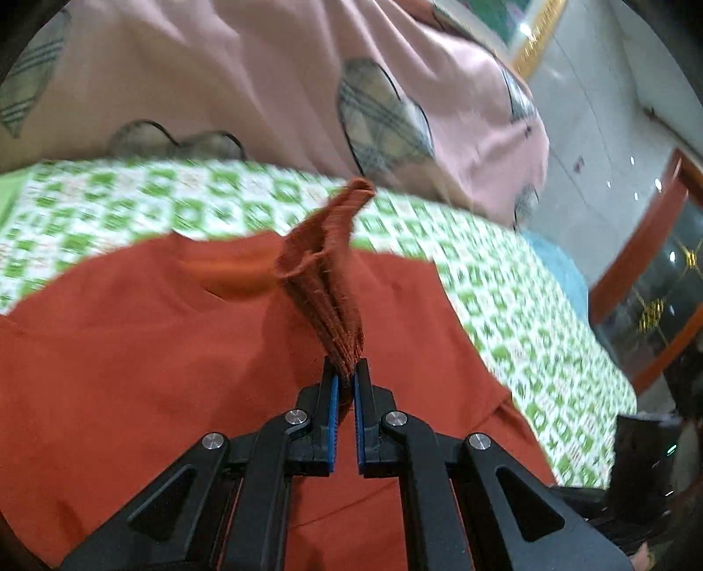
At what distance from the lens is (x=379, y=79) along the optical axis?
0.296 metres

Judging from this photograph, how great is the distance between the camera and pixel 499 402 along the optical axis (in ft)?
0.754

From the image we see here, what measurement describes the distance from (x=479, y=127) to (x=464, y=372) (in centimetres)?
51.2

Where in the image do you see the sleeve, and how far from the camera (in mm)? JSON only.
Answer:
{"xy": [327, 281], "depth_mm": 106}

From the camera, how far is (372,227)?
1.158ft

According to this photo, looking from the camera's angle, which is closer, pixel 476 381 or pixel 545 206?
pixel 476 381

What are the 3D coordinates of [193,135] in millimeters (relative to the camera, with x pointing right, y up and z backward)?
(-200, 212, -270)

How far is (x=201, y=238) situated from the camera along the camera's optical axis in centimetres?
22.2

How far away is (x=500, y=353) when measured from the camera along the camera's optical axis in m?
0.308

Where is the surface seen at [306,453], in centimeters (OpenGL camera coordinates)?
(-1.1, -4.3, -6.5)

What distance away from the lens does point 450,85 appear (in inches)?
13.93

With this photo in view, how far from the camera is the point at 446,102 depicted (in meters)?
0.378

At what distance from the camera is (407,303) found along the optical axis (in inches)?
11.01

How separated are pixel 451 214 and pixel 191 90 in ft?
1.604

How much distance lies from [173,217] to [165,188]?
0.151ft

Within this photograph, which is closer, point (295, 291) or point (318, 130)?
point (295, 291)

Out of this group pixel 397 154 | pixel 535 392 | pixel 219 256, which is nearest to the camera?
pixel 219 256

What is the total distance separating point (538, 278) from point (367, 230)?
482 mm
